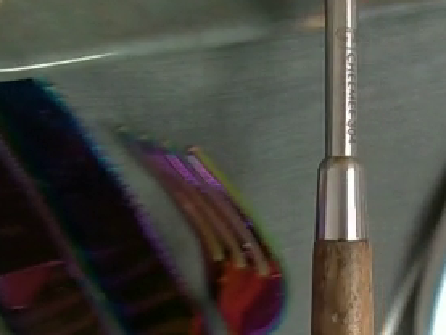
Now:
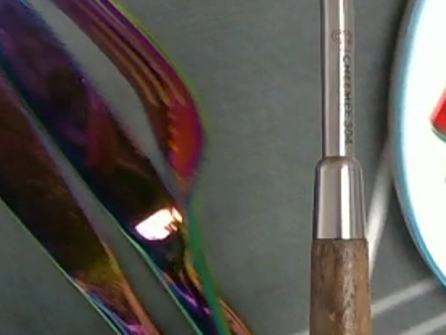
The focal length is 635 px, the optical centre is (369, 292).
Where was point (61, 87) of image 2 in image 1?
[129, 253]
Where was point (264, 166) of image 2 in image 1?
[304, 304]
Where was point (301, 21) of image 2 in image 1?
[372, 167]
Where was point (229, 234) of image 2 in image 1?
out of view
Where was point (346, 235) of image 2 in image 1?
moved
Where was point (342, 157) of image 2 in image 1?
moved
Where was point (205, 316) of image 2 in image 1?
out of view
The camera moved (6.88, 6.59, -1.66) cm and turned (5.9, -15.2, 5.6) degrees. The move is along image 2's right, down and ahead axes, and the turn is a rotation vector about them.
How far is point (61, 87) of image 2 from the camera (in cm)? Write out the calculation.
Same point in image 1: (129, 253)
Lens distortion: small
Without the rotation = (129, 253) rotated by (-5.9, 15.2, -5.6) degrees = (308, 333)
Shift in x = 308 - 61 = 247 px
Pixels from centre = 308 - 369 = -61 px
Depth = (focal length * move right - pixels from centre * move ahead) / shift = (635 * 6.88 - (-61) * (-1.66)) / 247 = (4368.8 - 101.26) / 247 = 4267.54 / 247 = 17.3 cm
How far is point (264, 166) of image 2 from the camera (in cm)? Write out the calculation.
Same point in image 1: (304, 304)
Lens distortion: small
Without the rotation = (304, 304) rotated by (-5.9, 15.2, -5.6) degrees = (478, 368)
Shift in x = 478 - 264 = 214 px
Pixels from centre = 478 - 369 = 109 px
Depth = (focal length * move right - pixels from centre * move ahead) / shift = (635 * 6.88 - 109 * (-1.66)) / 214 = (4368.8 - (-180.94)) / 214 = 4549.74 / 214 = 21.3 cm
